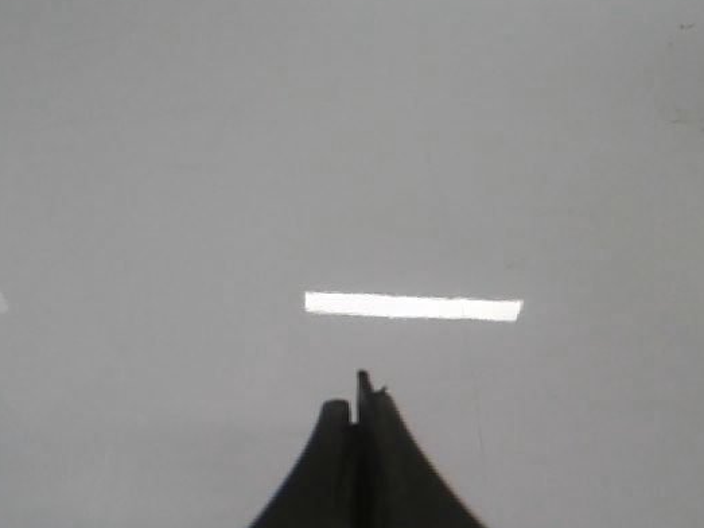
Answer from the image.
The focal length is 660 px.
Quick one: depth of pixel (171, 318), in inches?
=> Depth: 14.7 in.
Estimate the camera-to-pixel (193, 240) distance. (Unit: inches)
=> It's about 15.0 in away.
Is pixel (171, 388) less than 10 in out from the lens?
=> No
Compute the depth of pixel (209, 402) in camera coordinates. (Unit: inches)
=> About 14.4 in.
